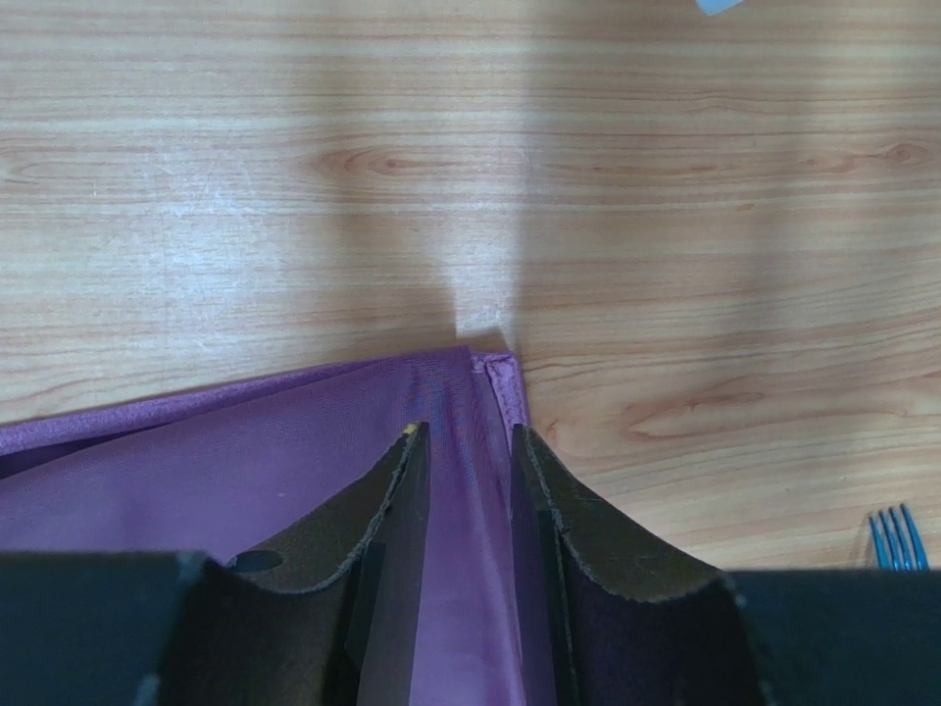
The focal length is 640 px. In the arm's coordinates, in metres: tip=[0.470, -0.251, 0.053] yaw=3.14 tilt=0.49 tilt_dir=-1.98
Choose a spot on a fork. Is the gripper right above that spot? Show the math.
Fork: pixel (898, 540)
Spot straight below the gripper: (445, 375)
Offset right in the picture ≈ 0.181 m
Offset up in the picture ≈ -0.089 m
Picture right, in the arm's axes = (cos(yaw), sin(yaw)) = (cos(3.14), sin(3.14)) = (-1.000, 0.002)
Picture up, in the arm's axes = (-sin(yaw), cos(yaw)) = (-0.002, -1.000)
Move = offset right × picture right + offset up × picture up = 0.181 × (-1.000, 0.002) + (-0.089) × (-0.002, -1.000) = (-0.181, 0.089) m
Goal = tip + move = (0.470, -0.251) + (-0.181, 0.089) = (0.289, -0.162) m
Distance to move = √((-0.181)² + 0.089²) = 0.202 m
Lined up (within 0.02 m)? 0.202 ≥ 0.02, so no
